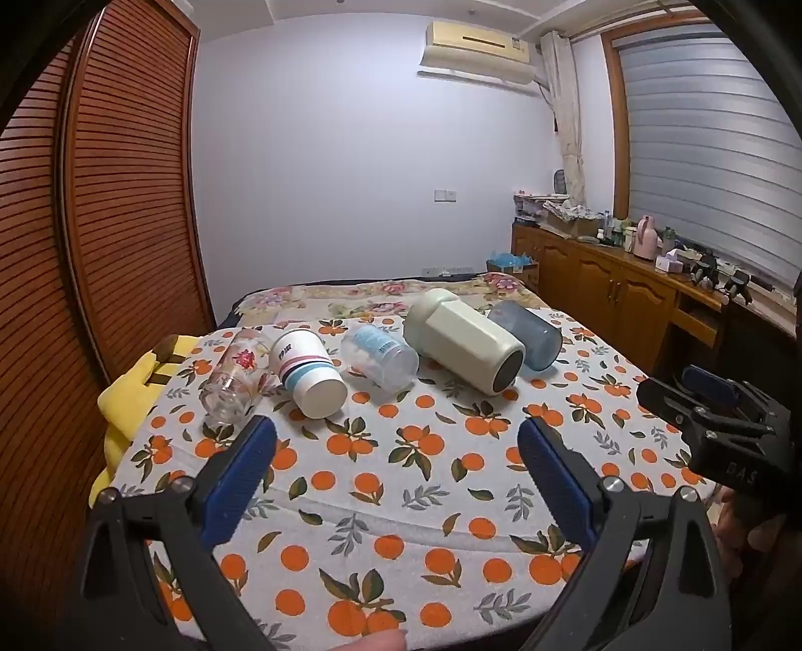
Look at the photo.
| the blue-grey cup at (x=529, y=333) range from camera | 36 cm. |
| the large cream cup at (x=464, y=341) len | 15 cm. |
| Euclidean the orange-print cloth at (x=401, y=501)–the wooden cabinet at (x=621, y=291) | 161 cm. |
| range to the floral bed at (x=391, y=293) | 142 cm. |
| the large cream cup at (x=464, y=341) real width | 7 cm. |
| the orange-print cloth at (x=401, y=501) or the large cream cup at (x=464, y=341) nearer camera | The orange-print cloth. |
